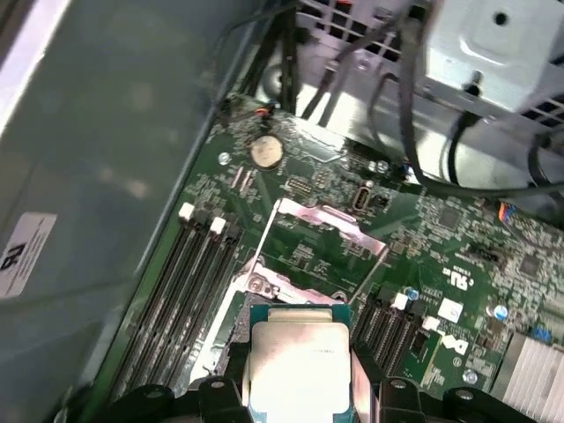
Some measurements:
From the cpu seen at (299, 365) to the spot at pixel (110, 294) it is 11.2 centimeters.
From the spot at pixel (457, 226) to the spot at pixel (386, 263) it is 5.1 centimeters.
From the spot at pixel (335, 334) to the spot at pixel (122, 68) it is 13.2 centimeters.
From the spot at pixel (332, 131) to the spot at pixel (48, 229) it is 16.7 centimeters.
Between the spot at pixel (457, 226) and the cpu seen at (299, 365), the one more in the foreground is the cpu seen at (299, 365).
Of the spot at pixel (122, 68) and the spot at pixel (335, 334), the shallower in depth is the spot at pixel (122, 68).
The spot at pixel (110, 294) sits 19.2 centimeters from the camera.
